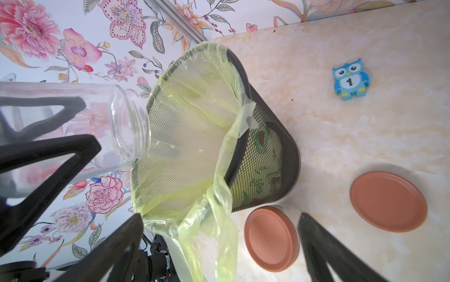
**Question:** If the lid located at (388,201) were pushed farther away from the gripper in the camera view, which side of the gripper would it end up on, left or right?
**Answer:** right

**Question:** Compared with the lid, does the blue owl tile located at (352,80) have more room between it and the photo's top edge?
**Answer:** no

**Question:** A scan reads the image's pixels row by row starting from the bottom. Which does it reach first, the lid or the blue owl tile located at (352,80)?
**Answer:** the lid

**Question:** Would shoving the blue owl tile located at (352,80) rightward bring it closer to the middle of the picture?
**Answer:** no

